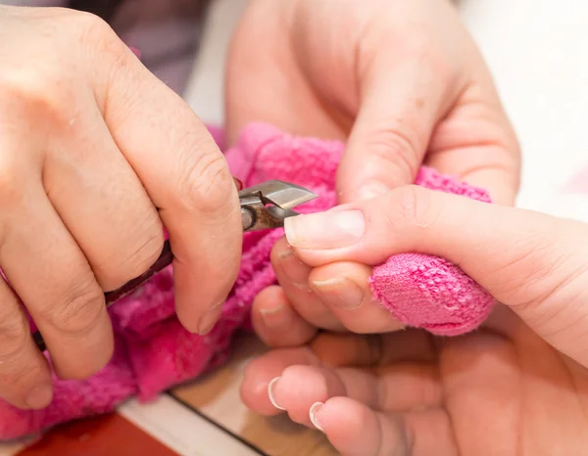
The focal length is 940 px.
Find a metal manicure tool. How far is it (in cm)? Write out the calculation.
Location: (254, 217)
Edges: (34, 339), (303, 188)
Span in the image = √((303 - 34)² + (339 - 188)²) = 308 px
True span ≈ 7.9 cm
Distance from the camera = focal length × true span / span in the image = 940 × 7.9 / 308 = 24.1 cm
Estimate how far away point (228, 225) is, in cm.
23.0
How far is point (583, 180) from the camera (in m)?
0.31
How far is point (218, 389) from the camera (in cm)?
27.7
